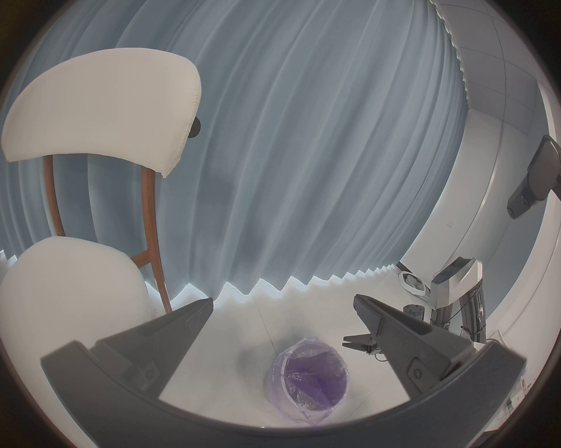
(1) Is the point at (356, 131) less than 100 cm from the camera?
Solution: yes
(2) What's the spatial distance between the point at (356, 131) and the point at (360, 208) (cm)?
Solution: 42.2
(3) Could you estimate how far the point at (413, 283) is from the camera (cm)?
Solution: 148.8
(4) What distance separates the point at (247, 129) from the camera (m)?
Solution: 0.343
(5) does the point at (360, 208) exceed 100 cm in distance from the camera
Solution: no
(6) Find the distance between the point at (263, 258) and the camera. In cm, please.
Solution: 61.2
